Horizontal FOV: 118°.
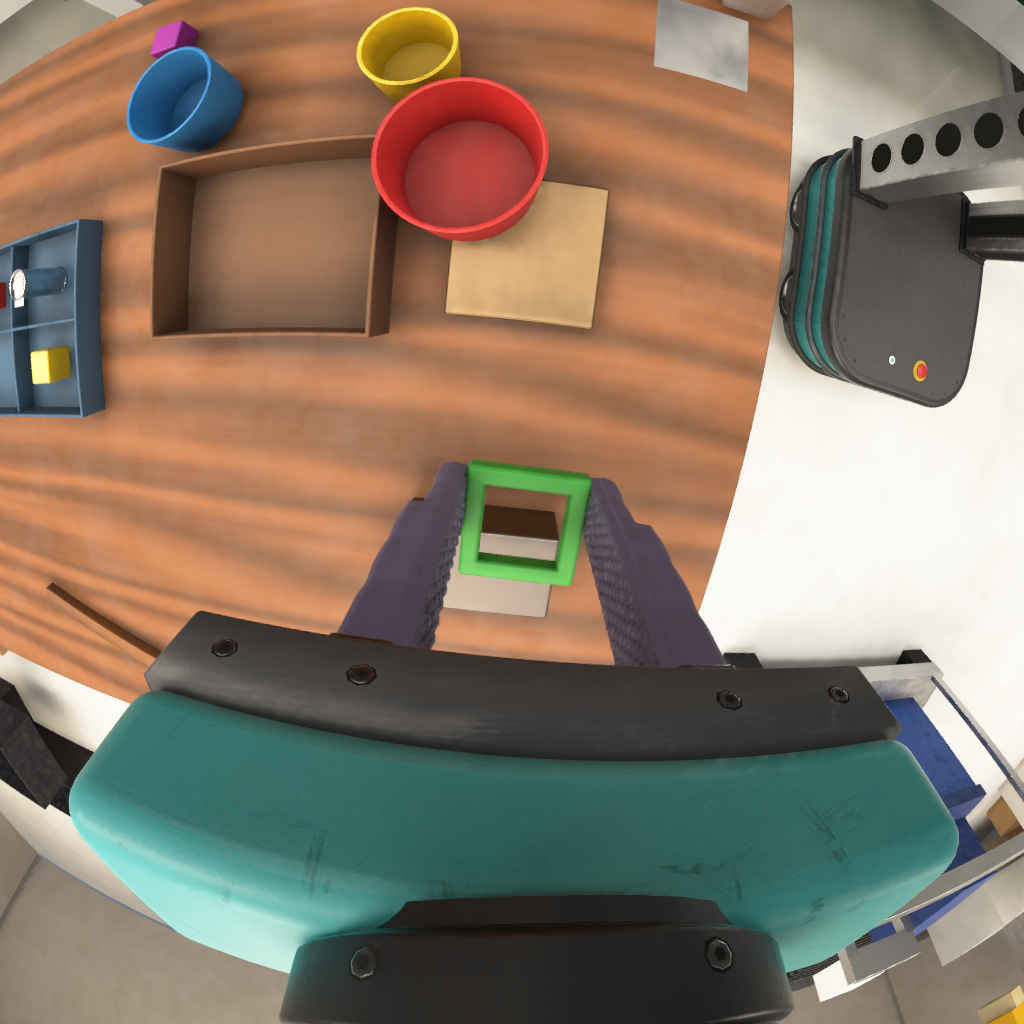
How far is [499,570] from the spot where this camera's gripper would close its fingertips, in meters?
0.03

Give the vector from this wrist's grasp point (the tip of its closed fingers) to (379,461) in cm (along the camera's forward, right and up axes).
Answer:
(12.3, -9.7, 2.8)

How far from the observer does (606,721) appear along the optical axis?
0.219ft

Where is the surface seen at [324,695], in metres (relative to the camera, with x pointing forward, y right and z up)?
(0.065, -0.027, -0.026)

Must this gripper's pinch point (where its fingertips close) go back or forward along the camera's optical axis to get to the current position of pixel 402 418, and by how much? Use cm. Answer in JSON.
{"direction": "forward", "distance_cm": 11.1}

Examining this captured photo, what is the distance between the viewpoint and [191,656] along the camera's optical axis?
0.07 m

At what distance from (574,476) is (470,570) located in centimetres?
6.0

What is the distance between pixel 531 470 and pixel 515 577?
0.05 metres

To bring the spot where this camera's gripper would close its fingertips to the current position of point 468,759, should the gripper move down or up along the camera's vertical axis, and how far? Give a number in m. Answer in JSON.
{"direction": "down", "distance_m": 0.038}

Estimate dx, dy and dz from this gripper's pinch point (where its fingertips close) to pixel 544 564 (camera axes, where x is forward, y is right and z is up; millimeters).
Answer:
(6, 8, -29)

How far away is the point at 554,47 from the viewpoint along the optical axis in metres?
0.22

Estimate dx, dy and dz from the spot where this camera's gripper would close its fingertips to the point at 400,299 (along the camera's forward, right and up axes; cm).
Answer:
(8.0, -7.6, 12.7)

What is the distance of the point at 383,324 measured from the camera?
0.917 ft

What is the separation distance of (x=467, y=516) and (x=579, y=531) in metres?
0.05

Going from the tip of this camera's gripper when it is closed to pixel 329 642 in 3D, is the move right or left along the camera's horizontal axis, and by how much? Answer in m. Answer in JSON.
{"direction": "left", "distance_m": 0.036}

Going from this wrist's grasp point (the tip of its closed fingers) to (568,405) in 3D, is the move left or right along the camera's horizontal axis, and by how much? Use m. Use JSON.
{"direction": "right", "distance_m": 0.031}

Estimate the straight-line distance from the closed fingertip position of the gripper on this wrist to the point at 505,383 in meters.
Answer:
0.13

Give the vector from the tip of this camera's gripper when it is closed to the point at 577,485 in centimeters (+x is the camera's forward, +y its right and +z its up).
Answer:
(-1.3, 2.0, 0.4)

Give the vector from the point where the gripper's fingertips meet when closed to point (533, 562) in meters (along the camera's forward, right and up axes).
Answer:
(0.006, 0.003, -0.028)

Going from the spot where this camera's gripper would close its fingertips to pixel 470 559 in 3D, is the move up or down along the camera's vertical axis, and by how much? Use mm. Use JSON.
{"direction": "down", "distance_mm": 27}
